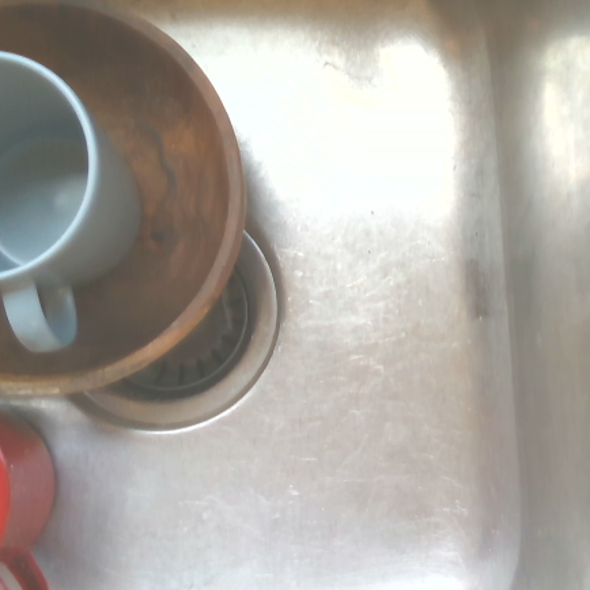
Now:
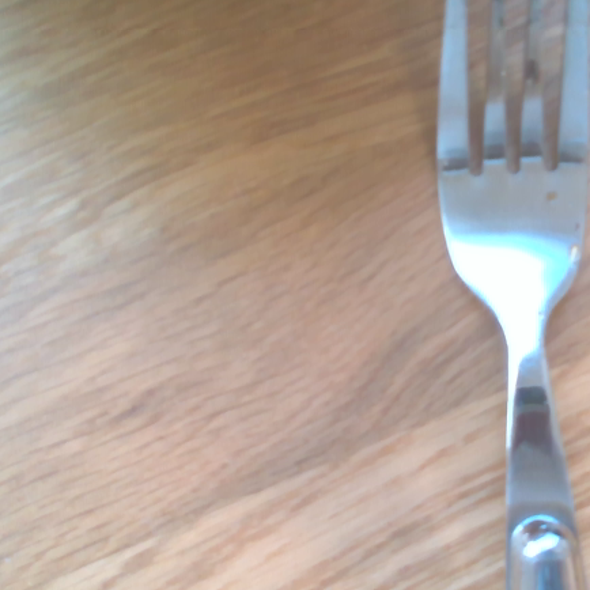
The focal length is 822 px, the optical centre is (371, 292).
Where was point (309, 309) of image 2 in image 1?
out of view
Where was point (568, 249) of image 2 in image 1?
out of view
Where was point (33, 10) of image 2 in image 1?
out of view
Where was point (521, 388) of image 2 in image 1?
out of view
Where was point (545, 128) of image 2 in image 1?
out of view
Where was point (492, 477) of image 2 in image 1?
out of view
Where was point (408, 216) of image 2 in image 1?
out of view
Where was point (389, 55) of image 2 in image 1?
out of view
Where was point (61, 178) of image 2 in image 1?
out of view
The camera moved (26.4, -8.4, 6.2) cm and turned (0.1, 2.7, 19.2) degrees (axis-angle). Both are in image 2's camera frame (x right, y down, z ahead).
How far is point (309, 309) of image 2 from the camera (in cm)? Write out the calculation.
Match in image 1: out of view, so can't triangulate
Depth by eye ≈ 14.8 cm
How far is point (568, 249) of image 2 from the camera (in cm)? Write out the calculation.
Match in image 1: out of view, so can't triangulate
Depth by eye ≈ 14.5 cm
